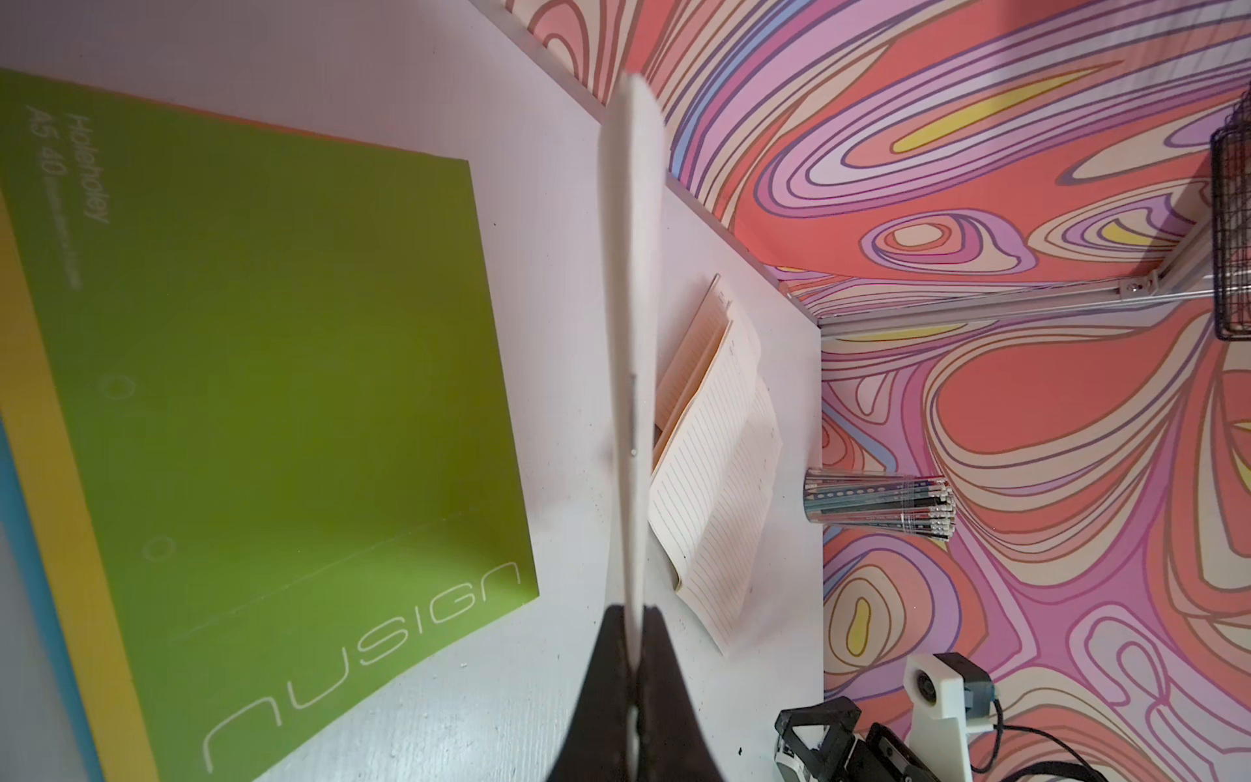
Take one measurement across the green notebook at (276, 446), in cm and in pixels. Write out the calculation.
Actual span ≈ 20.5 cm
Edges: (222, 118), (323, 727)
Span in the image = √((323 − 222)² + (727 − 118)²) = 617 px
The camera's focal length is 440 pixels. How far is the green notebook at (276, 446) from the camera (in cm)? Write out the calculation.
Distance from the camera = focal length × actual span ÷ span in the image = 440 × 20.5 ÷ 617 = 14.6 cm
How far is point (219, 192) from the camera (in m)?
0.145
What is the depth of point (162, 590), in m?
0.132
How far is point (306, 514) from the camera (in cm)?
16.0
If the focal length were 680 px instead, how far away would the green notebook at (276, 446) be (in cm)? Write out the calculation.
Distance from the camera = focal length × actual span ÷ span in the image = 680 × 20.5 ÷ 617 = 22.6 cm
